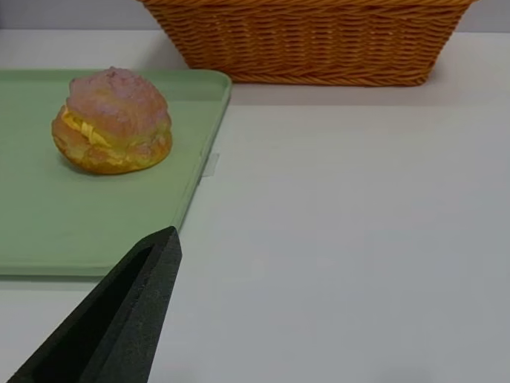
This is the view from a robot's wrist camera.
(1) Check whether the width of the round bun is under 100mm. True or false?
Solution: True.
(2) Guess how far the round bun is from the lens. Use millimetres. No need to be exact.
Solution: 315mm.
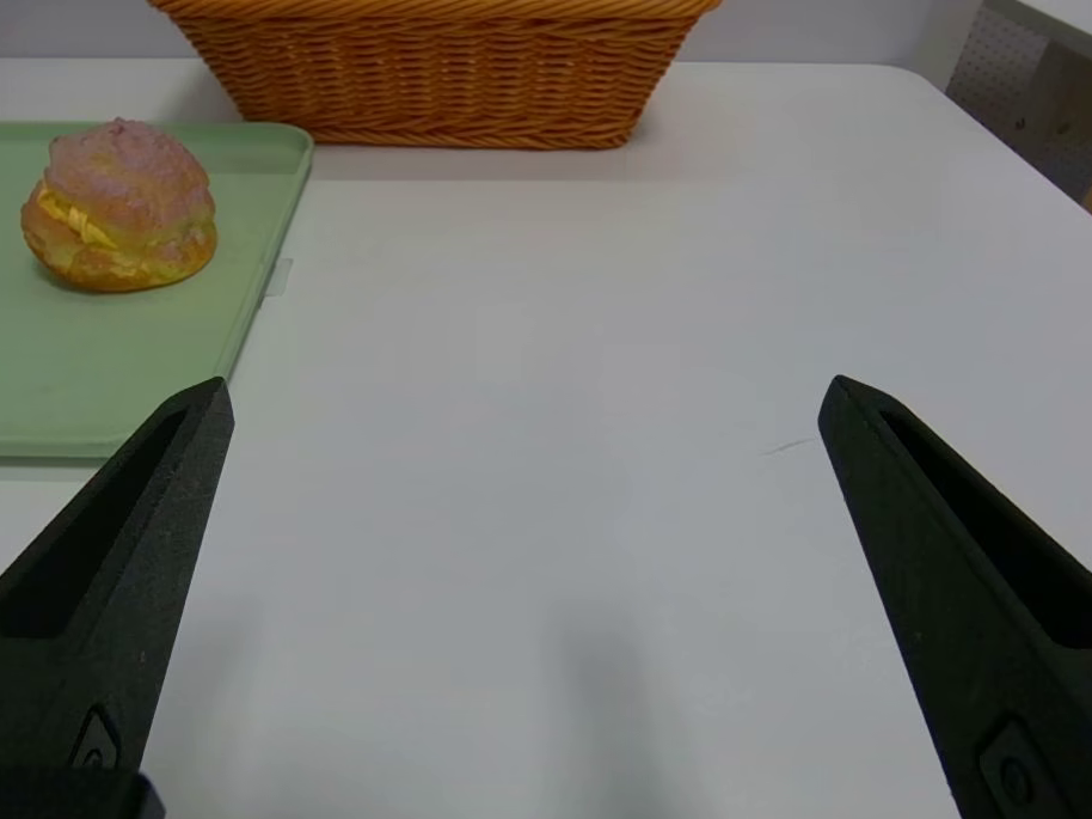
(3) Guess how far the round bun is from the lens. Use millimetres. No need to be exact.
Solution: 315mm.
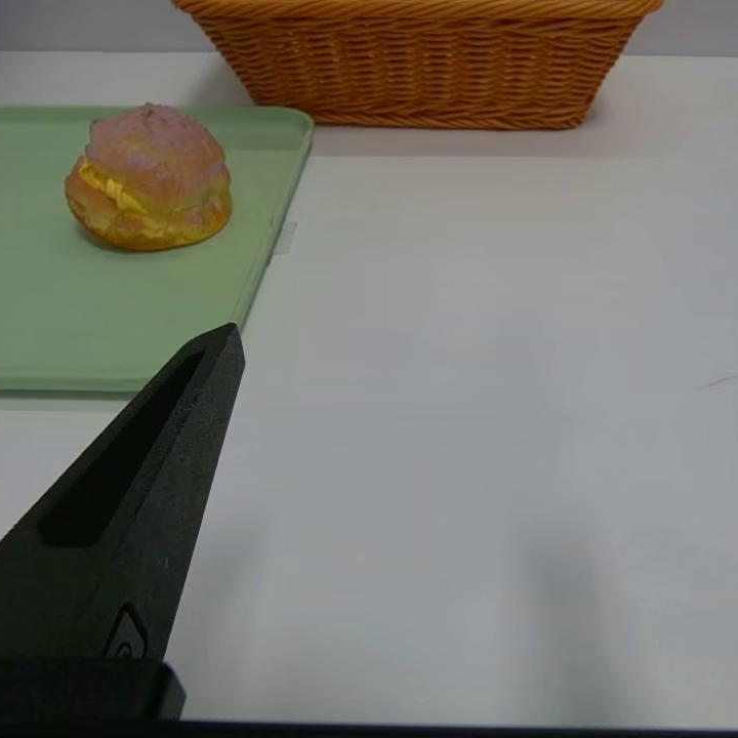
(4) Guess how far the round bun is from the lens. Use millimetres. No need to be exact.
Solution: 314mm.
